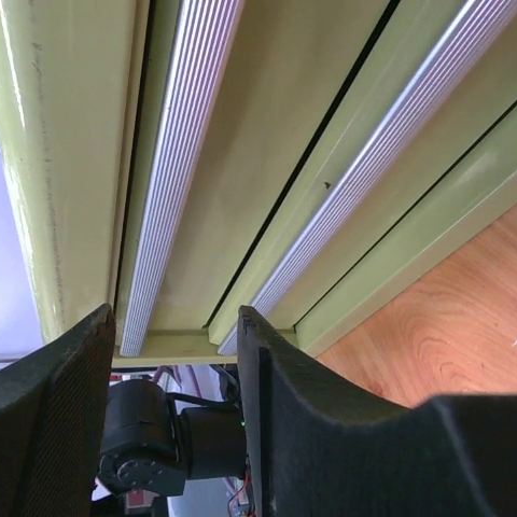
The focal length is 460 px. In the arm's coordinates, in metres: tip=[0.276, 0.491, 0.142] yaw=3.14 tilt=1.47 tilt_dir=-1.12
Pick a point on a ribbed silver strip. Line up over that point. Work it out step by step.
Ribbed silver strip: at (446, 58)
Going straight down, the gripper lands at: (500, 324)
Gap right in the picture ≈ 0.067 m, ignoring height (the point only appears left of the landing spot because of the viewpoint)
Gap up in the picture ≈ 0.056 m
Picture right, in the arm's axes = (cos(yaw), sin(yaw)) = (cos(3.14), sin(3.14)) = (-1.000, 0.002)
Picture up, in the arm's axes = (-sin(yaw), cos(yaw)) = (-0.002, -1.000)
Move = gap right · picture right + gap up · picture up = 0.067 · (-1.000, 0.002) + 0.056 · (-0.002, -1.000) = (-0.067, -0.056) m
New position = tip + move = (0.276, 0.491) + (-0.067, -0.056) = (0.209, 0.435) m
Length of the move = √((-0.067)² + (-0.056)²) = 0.087 m
Lined up already (within 0.02 m)? 0.087 ≥ 0.02, so no
